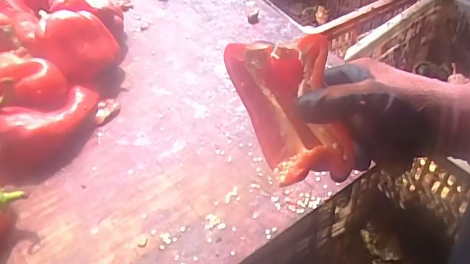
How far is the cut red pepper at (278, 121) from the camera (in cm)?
36.0
